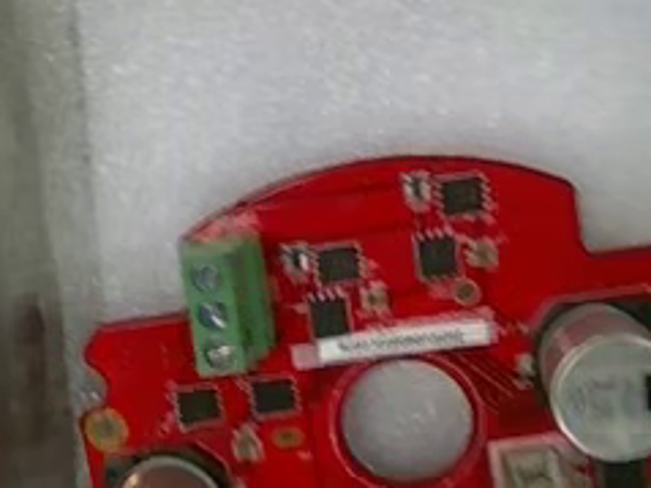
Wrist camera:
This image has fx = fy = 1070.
Input: When the red circuit board at [516, 249] is moved to the green terminal block at [230, 303], does it go right or left in the photo?
Output: left
Input: Is the green terminal block at [230, 303] too wide for the jaws at an opening of 3cm? (yes/no)
Output: No
